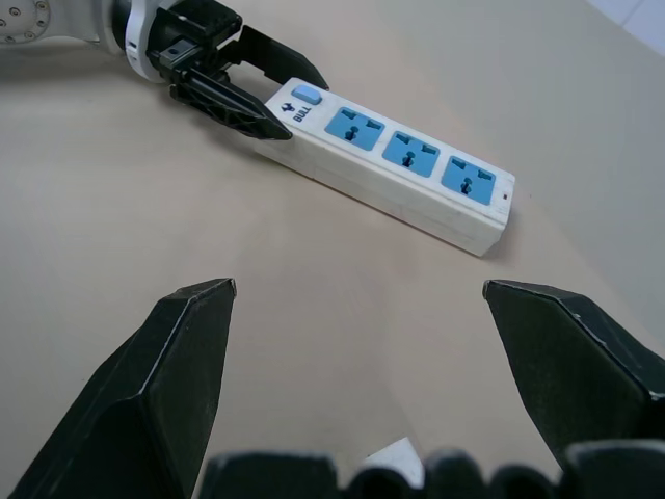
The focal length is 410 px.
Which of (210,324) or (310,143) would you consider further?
(310,143)

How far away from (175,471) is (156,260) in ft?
0.601

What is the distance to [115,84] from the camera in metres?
0.296

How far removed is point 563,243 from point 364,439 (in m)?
0.222

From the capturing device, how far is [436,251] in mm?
281

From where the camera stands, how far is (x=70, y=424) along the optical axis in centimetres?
5.6

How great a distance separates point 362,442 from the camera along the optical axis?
200 millimetres

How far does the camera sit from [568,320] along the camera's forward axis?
0.234 ft

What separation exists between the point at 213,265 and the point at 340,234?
0.083m

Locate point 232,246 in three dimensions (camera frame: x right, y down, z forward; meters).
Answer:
(-0.057, -0.001, 0.245)

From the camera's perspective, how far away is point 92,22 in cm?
27.5

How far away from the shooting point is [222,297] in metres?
0.095

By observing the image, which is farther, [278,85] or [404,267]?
[278,85]

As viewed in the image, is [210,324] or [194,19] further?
[194,19]

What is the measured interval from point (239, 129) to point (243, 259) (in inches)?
3.48

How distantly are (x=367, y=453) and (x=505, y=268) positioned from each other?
6.33 inches

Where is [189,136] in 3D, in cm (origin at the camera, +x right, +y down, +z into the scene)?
(-9.7, -7.9, 28.6)

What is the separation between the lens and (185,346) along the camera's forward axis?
7.0 centimetres

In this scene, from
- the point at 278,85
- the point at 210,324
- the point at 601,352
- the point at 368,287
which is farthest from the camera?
the point at 278,85

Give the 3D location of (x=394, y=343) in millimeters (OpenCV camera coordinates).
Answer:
(38, 54, 233)

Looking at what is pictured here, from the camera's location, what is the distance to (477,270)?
10.97 inches

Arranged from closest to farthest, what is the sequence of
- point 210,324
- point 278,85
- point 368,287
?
1. point 210,324
2. point 368,287
3. point 278,85
